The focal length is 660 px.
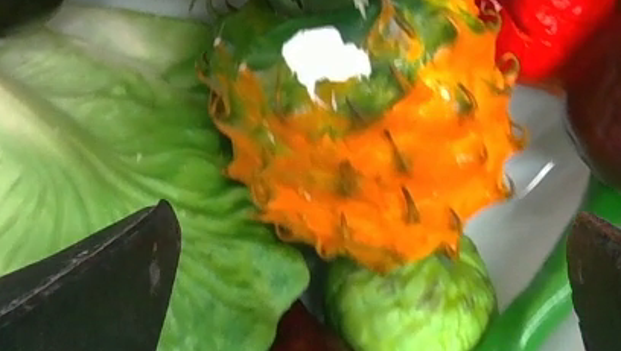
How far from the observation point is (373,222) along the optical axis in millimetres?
200

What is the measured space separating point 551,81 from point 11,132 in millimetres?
178

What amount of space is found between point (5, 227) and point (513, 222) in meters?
0.200

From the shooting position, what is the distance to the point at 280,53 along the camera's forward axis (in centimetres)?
17.9

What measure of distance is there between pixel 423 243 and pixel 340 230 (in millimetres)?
28

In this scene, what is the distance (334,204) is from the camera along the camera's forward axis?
199mm

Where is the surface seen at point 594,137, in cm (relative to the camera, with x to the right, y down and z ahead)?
(9.1, -1.2, 20.1)

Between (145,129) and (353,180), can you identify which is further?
(145,129)

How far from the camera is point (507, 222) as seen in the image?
29.1 centimetres

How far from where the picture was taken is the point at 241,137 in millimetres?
199

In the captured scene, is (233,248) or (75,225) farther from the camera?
(233,248)

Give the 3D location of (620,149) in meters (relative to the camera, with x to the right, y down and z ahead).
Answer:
(0.096, -0.008, 0.194)

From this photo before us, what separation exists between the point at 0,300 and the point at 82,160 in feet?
0.367

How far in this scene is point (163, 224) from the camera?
14.7cm

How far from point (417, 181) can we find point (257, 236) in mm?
69

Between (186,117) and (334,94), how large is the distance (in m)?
0.079

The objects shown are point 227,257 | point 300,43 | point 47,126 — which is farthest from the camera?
point 227,257

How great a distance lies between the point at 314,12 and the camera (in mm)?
178

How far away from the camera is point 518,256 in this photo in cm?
27.9

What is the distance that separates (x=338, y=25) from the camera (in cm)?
17.4

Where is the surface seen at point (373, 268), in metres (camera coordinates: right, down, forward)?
(0.022, 0.031, 0.225)

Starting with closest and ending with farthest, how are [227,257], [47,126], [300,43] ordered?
1. [300,43]
2. [47,126]
3. [227,257]

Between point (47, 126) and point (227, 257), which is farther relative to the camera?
point (227, 257)
